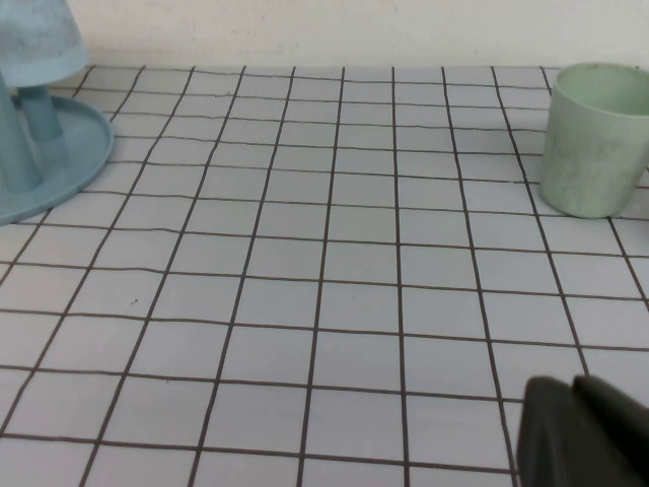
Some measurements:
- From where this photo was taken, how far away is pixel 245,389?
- 289 millimeters
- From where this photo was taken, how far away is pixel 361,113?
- 483 millimeters
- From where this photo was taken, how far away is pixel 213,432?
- 272 millimeters
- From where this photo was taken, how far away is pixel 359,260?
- 357 millimeters
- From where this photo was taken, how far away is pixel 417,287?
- 342 millimeters
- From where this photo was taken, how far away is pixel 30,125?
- 416 millimeters
